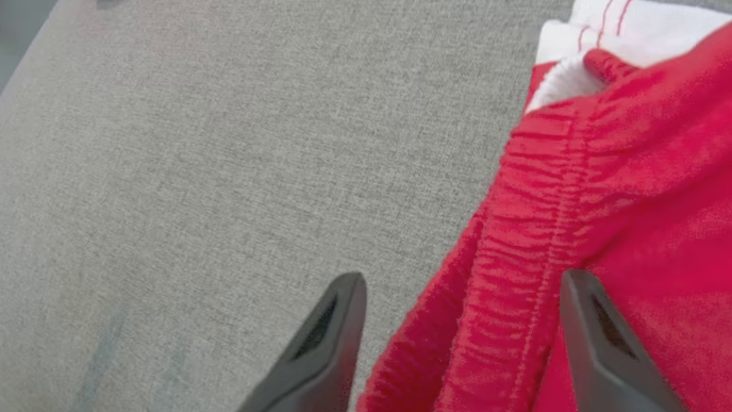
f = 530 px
**Compute the depth of the spot at pixel [319, 94] in camera coordinates. Give it in millimeters. A rough figure will do. Spell it out.**
two hundred seven millimetres

**What's the depth to the spot at pixel [254, 216], in millimeters? A rough figure will do. Spell it out.**
two hundred three millimetres

**camera to the spot at pixel [646, 388] distance pls
Give it in millimeters. A rough figure will do. Spell it out.**
seventy-one millimetres

